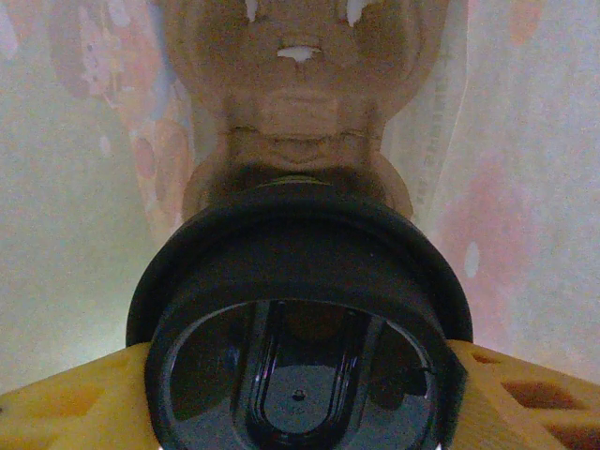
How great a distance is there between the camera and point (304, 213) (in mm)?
85

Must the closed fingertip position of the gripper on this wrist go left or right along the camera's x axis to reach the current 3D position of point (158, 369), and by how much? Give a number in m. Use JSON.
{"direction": "left", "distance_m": 0.030}

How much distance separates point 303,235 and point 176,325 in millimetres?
32

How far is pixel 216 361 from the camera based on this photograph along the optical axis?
0.08 m

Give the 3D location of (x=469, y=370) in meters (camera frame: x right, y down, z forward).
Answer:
(0.036, 0.030, 0.075)

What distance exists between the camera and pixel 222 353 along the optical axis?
0.08 metres

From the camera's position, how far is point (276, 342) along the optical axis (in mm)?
79

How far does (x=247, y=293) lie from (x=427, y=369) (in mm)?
42

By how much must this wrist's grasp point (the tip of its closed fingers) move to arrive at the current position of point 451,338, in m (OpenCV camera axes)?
(0.040, -0.005, 0.004)

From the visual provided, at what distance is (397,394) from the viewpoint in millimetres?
81

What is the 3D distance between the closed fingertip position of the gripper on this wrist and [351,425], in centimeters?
1.8

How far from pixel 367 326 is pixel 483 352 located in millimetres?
28

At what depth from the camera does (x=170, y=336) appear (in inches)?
2.89

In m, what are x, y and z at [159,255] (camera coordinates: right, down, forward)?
(-0.033, 0.007, 0.089)

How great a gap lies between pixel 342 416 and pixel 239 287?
41mm

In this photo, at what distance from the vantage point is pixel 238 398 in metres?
0.08

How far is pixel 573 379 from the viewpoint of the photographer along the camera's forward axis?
7.0 centimetres

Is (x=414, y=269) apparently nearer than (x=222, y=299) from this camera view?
No

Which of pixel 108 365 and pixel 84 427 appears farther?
pixel 108 365

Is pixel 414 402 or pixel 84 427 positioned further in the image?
pixel 414 402

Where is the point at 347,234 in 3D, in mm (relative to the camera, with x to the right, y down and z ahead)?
(12, 2, 85)

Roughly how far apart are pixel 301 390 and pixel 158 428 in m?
0.03

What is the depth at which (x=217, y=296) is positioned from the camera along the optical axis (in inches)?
2.76

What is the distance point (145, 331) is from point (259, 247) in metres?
0.04
